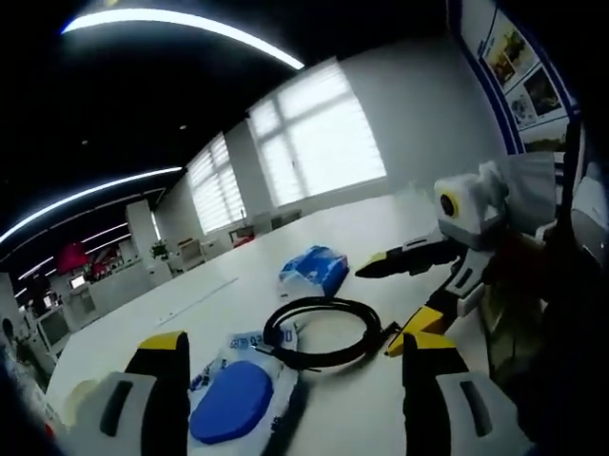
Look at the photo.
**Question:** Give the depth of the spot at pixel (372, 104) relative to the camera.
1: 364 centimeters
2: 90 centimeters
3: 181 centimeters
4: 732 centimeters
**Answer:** 3

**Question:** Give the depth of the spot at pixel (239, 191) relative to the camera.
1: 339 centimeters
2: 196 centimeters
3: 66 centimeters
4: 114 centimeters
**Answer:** 1

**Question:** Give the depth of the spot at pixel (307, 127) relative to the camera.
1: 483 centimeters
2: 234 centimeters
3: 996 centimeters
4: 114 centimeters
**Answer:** 2

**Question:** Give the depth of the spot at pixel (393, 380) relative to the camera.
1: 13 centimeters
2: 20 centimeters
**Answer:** 1

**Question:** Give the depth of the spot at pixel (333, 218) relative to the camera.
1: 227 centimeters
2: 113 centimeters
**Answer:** 2

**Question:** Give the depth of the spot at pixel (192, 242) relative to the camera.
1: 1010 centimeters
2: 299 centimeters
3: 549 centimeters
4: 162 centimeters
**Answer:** 2

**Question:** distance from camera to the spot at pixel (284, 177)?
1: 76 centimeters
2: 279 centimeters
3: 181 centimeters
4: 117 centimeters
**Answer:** 2

